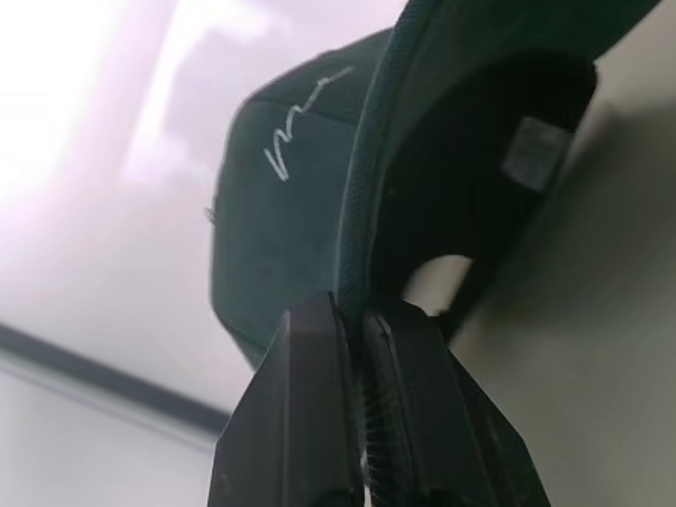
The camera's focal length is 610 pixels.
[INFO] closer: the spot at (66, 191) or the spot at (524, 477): the spot at (524, 477)
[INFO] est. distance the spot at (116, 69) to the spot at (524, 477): 30 inches
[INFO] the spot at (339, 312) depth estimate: 3 inches
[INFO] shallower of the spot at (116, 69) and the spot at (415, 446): the spot at (415, 446)
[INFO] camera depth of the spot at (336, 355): 3 inches
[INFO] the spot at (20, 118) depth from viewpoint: 29 inches
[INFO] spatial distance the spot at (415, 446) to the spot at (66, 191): 32 inches
